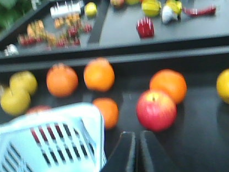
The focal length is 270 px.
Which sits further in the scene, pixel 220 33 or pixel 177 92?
pixel 220 33

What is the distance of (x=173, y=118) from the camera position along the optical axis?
2.075 ft

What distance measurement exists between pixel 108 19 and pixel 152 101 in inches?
33.69

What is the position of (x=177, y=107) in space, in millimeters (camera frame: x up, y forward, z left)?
(-57, 711, -166)

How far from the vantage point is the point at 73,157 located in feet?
1.96

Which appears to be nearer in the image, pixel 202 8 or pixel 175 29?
pixel 175 29

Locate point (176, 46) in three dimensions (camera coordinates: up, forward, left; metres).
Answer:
(0.131, 0.892, -0.205)

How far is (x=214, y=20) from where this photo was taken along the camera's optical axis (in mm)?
1094

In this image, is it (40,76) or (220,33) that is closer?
(220,33)

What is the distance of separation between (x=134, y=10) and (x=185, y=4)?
26.2cm

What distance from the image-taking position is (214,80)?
768 millimetres

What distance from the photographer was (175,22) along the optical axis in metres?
1.16

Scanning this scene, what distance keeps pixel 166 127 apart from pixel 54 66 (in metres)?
0.46

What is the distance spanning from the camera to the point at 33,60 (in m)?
1.09

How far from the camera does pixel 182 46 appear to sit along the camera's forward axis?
0.89 m

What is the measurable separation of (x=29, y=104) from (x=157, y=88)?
410mm

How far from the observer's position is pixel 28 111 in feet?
2.82

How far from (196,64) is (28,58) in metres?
0.64

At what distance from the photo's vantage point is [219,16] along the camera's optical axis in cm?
111.2

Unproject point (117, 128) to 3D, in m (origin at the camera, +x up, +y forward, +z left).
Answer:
(-0.109, 0.704, -0.009)

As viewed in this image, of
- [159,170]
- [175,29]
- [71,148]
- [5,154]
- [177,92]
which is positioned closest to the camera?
[159,170]

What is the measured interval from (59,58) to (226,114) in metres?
0.65

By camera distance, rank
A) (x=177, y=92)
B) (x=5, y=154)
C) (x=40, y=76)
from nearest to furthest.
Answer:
1. (x=5, y=154)
2. (x=177, y=92)
3. (x=40, y=76)
